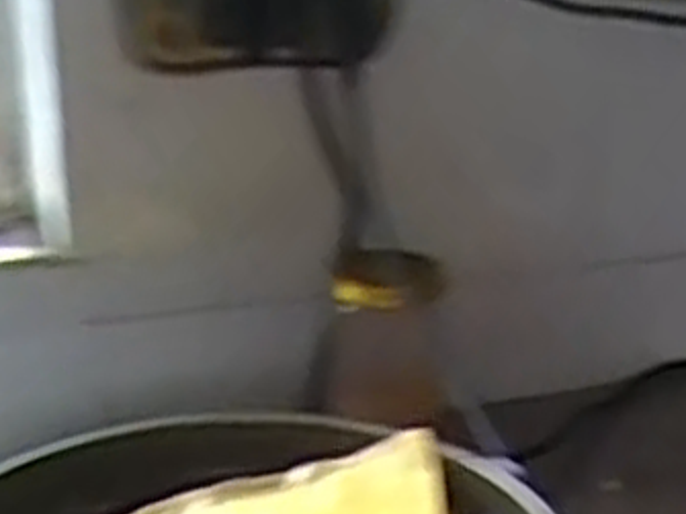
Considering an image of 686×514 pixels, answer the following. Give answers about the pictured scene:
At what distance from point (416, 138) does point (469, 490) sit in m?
0.573

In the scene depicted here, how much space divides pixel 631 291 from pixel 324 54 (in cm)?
42.3

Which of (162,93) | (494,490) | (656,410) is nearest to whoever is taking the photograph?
(494,490)

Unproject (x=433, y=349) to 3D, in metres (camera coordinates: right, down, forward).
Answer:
(0.064, 0.065, 0.994)

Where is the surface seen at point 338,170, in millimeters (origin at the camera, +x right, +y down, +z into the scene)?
(-3, -62, 1016)

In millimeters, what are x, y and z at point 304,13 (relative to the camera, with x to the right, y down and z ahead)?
(-26, -165, 968)

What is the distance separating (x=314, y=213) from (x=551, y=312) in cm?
38.9

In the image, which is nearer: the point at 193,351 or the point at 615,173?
the point at 193,351

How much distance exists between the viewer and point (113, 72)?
0.967 m

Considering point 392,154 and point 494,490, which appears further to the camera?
point 392,154

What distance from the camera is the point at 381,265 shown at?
0.981 meters

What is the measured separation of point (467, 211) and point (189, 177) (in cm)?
41.7

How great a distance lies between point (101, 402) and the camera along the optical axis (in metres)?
1.034

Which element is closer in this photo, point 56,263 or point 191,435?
point 191,435

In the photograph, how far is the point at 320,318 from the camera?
103.4cm

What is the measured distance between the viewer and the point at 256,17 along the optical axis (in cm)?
96.3

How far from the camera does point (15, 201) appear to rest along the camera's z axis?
1.056 meters

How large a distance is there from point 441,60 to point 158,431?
553 mm

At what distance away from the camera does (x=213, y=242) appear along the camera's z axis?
1006mm

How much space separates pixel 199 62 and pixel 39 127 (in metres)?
0.125

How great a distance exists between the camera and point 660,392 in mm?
1278

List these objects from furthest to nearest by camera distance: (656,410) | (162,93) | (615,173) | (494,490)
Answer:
(615,173) > (656,410) > (162,93) > (494,490)

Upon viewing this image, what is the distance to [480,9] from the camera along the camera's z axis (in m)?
1.315
